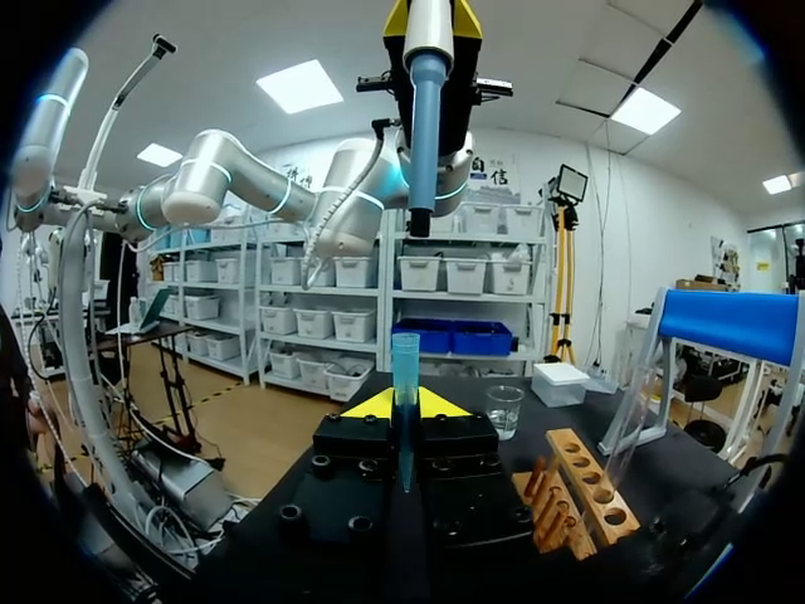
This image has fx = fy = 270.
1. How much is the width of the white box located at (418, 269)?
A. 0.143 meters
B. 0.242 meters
B
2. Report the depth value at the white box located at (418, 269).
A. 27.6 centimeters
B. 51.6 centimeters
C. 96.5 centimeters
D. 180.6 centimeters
D
